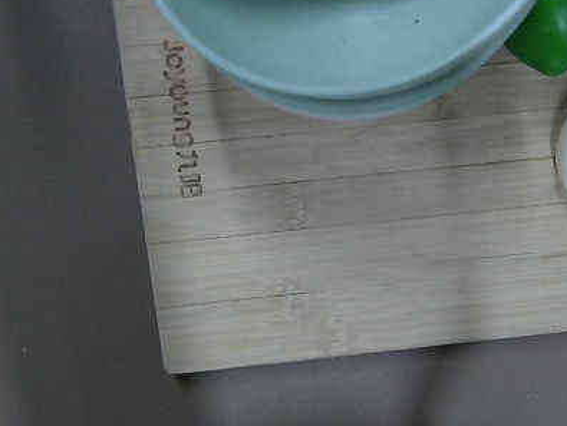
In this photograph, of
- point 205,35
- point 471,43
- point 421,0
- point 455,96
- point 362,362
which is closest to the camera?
point 471,43

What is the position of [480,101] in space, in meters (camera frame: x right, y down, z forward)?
(0.092, -0.052, 0.305)

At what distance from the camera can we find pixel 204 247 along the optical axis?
1.042ft

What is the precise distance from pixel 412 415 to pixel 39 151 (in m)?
0.223

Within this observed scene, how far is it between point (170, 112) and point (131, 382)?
0.443 feet

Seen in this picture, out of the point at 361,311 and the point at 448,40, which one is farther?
the point at 361,311

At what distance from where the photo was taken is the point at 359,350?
0.319m

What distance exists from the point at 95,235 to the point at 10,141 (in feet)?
0.191

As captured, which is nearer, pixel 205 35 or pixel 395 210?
pixel 205 35

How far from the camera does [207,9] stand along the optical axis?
227mm

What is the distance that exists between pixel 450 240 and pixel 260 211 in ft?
0.299

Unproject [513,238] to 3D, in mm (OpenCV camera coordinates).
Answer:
(110, 12, 310)

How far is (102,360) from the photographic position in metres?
0.336

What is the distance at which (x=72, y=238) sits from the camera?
0.329 m

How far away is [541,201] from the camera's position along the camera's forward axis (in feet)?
1.010

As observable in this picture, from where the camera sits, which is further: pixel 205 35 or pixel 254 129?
pixel 254 129

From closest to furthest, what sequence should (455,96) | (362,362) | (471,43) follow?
(471,43), (455,96), (362,362)

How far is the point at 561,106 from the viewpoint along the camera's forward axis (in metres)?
0.303

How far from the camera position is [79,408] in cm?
34.0

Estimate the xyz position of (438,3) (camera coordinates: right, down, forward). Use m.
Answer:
(0.055, -0.075, 0.235)

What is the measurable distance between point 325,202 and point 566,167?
0.364ft

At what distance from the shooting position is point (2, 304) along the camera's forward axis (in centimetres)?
33.6

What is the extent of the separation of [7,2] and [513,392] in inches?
12.04
